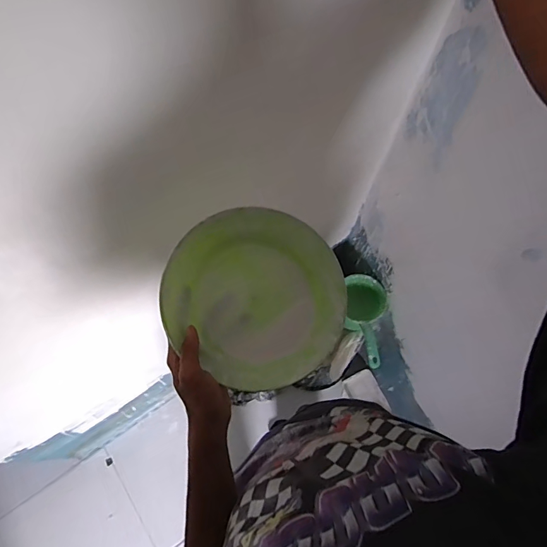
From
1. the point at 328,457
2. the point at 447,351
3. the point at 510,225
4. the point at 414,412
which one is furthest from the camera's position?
the point at 414,412

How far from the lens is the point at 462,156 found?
0.66 m

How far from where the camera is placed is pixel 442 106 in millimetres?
674

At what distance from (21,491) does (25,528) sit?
124mm

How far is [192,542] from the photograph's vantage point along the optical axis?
1.360 feet

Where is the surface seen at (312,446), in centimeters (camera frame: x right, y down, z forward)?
(3.8, 16.7, 38.1)

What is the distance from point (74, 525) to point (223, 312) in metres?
1.38

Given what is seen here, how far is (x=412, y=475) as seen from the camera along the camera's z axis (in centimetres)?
26.1

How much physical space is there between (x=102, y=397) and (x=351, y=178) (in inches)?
36.44

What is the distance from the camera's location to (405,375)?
4.018 feet

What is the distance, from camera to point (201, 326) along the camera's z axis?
478mm

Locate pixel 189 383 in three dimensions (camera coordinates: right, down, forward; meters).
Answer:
(-0.090, 0.119, 0.426)

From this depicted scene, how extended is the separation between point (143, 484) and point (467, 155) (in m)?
1.44

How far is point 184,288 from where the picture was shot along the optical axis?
475 millimetres

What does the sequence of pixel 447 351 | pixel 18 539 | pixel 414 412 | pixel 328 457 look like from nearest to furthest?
pixel 328 457, pixel 447 351, pixel 414 412, pixel 18 539

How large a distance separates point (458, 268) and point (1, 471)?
1657mm

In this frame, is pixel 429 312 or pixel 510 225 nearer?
pixel 510 225

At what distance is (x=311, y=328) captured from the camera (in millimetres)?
491

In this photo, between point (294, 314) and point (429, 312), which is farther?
point (429, 312)

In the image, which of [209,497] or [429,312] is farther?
[429,312]

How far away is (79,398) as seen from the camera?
1.05m

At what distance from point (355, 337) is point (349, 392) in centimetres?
40.5

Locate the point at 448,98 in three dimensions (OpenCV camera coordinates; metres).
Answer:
(0.290, -0.289, 0.653)
